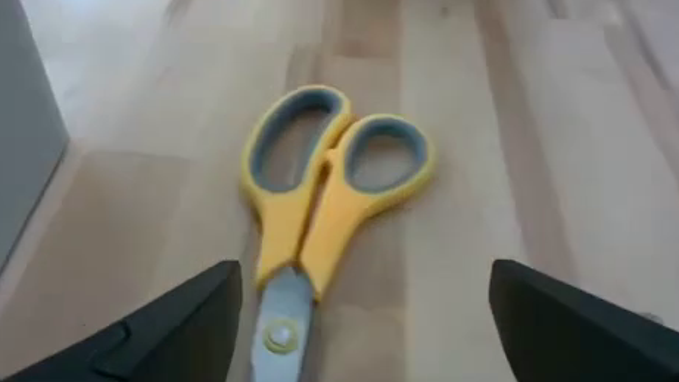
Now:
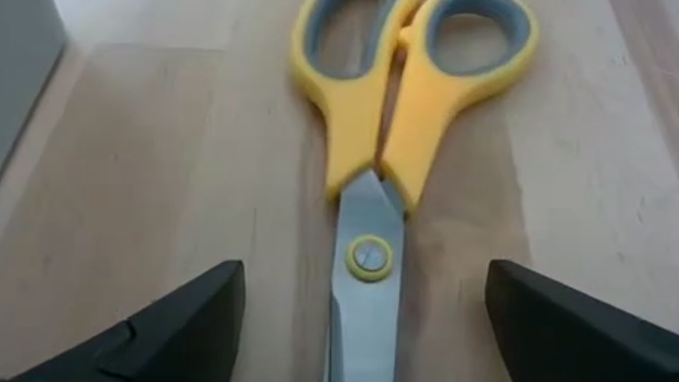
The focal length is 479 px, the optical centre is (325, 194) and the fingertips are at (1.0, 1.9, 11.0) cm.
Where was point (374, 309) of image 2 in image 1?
[280, 375]
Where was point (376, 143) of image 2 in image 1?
[296, 245]
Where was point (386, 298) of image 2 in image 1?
[289, 367]
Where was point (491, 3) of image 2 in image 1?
[401, 131]
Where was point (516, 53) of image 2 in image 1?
[413, 175]
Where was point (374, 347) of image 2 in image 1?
out of view
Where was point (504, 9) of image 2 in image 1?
[410, 136]
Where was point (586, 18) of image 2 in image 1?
[479, 143]
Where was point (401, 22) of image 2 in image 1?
[329, 145]
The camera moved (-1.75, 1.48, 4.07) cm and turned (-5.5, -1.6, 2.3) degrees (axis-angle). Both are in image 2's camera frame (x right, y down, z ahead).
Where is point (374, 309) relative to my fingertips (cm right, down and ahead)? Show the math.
In image 1: (280, 375)
Lens distortion: small
Corrected for the turn = (280, 375) rotated by (5.5, 1.6, -2.3) degrees = (301, 325)
Shift in x = 301 - 374 = -73 px
Pixels from centre = 301 - 325 = -24 px
Depth = (focal length * move right - pixels from centre * move ahead) / shift = (479 * (-1.75) - (-24) * 4.07) / (-73) = (-838.25 - (-97.68)) / (-73) = -740.57 / (-73) = 10.1 cm
Right of the camera = (x - centre x) * depth / focal length = (374 - 325) * 10.1 / 479 = 1.0 cm
Down from the camera = (y - centre y) * depth / focal length = (309 - 194) * 10.1 / 479 = 2.4 cm
Offset = (right, down, depth) - fingertips = (1.0, 2.4, 10.1) - (1.0, 1.9, 11.0) = (0.0, 0.5, -0.9) cm
Is that point where the fingertips would close? yes
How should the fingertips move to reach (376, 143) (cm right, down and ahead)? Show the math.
In image 1: (296, 245)
Lens distortion: small
Corrected for the turn = (296, 245) rotated by (5.5, 1.6, -2.3) degrees = (311, 200)
Shift in x = 311 - 376 = -65 px
Pixels from centre = 311 - 325 = -14 px
Depth = (focal length * move right - pixels from centre * move ahead) / shift = (479 * (-1.75) - (-14) * 4.07) / (-65) = (-838.25 - (-56.98)) / (-65) = -781.27 / (-65) = 12.0 cm
Right of the camera = (x - centre x) * depth / focal length = (376 - 325) * 12.0 / 479 = 1.3 cm
Down from the camera = (y - centre y) * depth / focal length = (143 - 194) * 12.0 / 479 = -1.3 cm
Offset = (right, down, depth) - fingertips = (1.3, -1.3, 12.0) - (1.0, 1.9, 11.0) = (0.3, -3.2, 1.0) cm
Is that point where the fingertips would close? no
